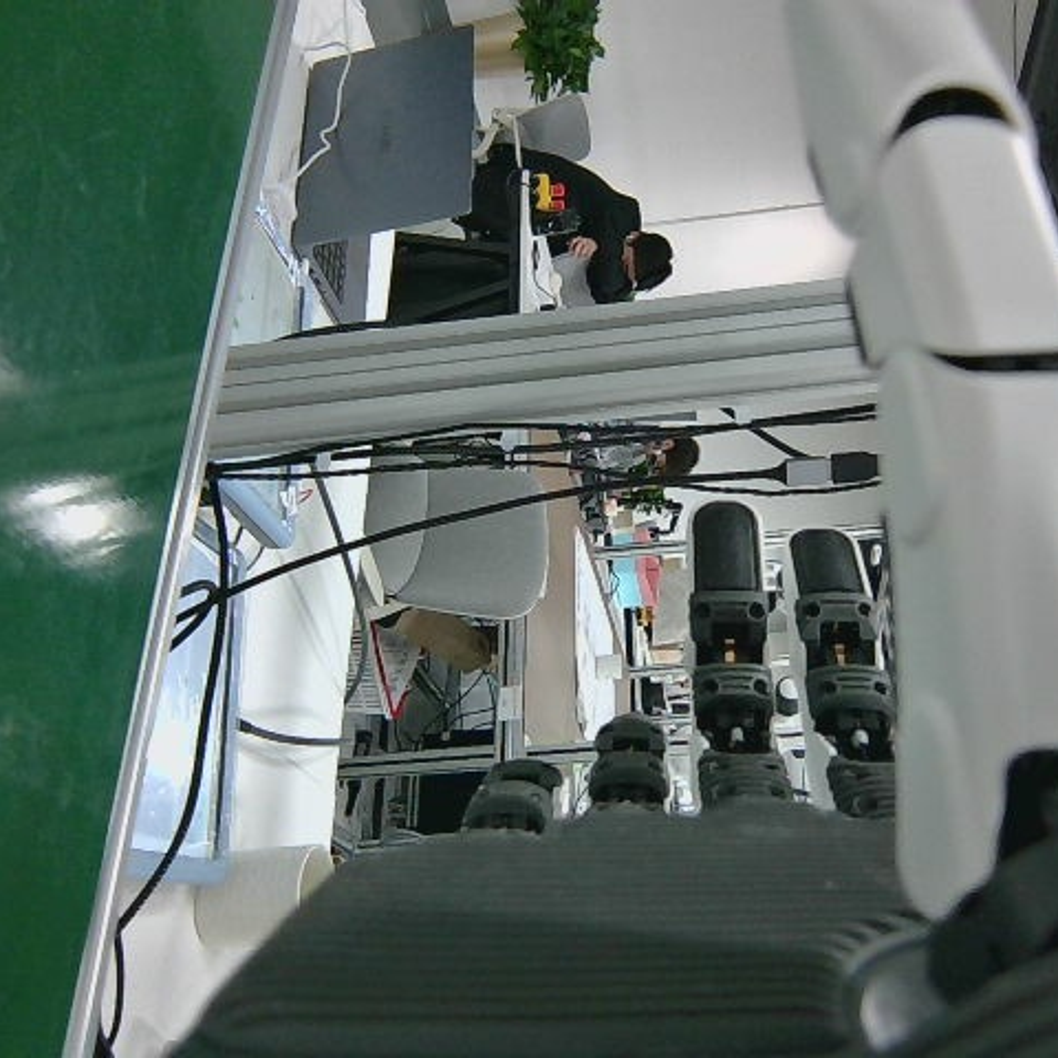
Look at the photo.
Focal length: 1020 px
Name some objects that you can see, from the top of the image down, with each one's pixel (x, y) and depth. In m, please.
- gray laptop: [400, 155]; 1.227 m
- white paper roll: [261, 889]; 0.853 m

